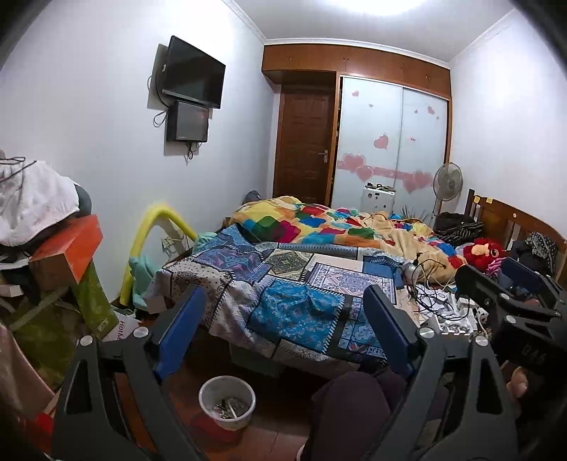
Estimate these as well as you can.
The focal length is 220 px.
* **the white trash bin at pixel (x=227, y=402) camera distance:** 60.7 cm
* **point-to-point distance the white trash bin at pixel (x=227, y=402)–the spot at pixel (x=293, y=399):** 26.6 cm
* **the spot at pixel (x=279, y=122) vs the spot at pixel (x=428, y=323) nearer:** The spot at pixel (x=428, y=323)
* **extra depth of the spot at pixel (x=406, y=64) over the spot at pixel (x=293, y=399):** 109.8 cm
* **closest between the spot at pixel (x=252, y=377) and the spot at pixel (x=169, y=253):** The spot at pixel (x=252, y=377)
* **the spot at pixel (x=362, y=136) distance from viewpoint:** 230.1 cm
